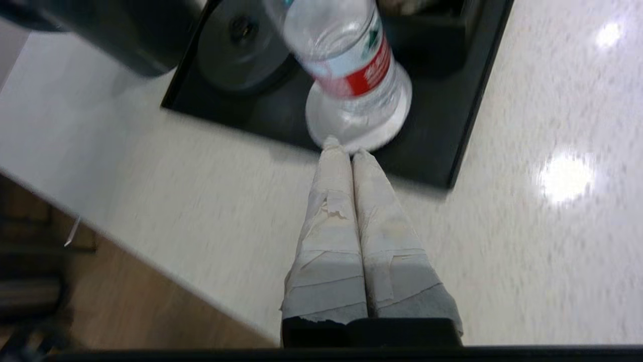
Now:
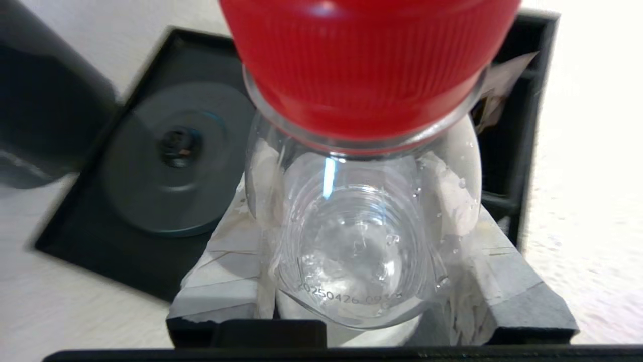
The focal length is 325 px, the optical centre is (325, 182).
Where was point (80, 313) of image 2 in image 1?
[192, 146]
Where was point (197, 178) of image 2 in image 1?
[255, 51]
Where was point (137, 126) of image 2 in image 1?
[214, 21]
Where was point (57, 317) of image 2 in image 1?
[180, 149]
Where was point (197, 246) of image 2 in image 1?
[258, 99]
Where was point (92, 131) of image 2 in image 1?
[187, 32]
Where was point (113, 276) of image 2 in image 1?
[208, 124]
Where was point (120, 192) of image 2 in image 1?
[207, 68]
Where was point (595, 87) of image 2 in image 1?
out of view
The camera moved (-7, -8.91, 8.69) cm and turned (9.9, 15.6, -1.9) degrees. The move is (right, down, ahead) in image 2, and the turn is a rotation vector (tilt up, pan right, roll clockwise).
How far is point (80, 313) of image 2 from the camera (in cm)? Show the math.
Match in image 1: (192, 146)
Lens distortion: small
With the camera's turn undone = (192, 146) rotated by (-9.9, -15.6, 1.9) degrees = (74, 195)
Parallax in y = 195 - 313 = -118 px
Pixels from centre = 195 - 182 = 13 px
Depth = (focal length × move down - pixels from centre × move ahead) / parallax = (325 × (-8.91) - 13 × 8.69) / (-118) = (-2895.75 - 112.97) / (-118) = -3008.72 / (-118) = 25.5 cm
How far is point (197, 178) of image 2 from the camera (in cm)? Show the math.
Match in image 1: (255, 51)
Lens distortion: small
With the camera's turn undone = (255, 51) rotated by (-9.9, -15.6, 1.9) degrees = (165, 100)
Parallax in y = 100 - 178 = -78 px
Pixels from centre = 100 - 182 = -82 px
Depth = (focal length × move down - pixels from centre × move ahead) / parallax = (325 × (-8.91) - (-82) × 8.69) / (-78) = (-2895.75 - (-712.58)) / (-78) = -2183.17 / (-78) = 28.0 cm
